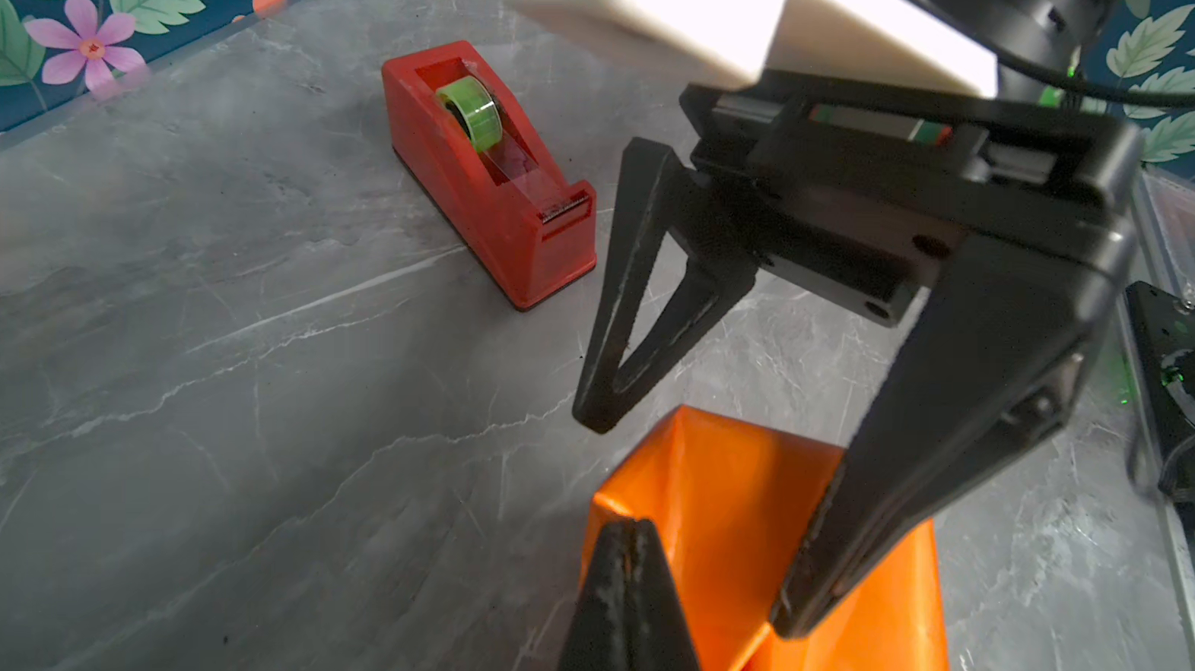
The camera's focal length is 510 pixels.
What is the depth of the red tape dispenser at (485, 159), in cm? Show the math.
Actual size ≈ 16.1 cm
Opposite edges: (406, 56), (577, 278)
Size in pixels = sqrt((577 - 406)^2 + (278 - 56)^2) = 280 px
Depth = focal length * actual size / size in pixels = 510 * 16.1 / 280 = 29.3 cm
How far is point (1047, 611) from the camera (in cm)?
27.3
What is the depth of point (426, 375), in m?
0.272
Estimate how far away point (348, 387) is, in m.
0.261
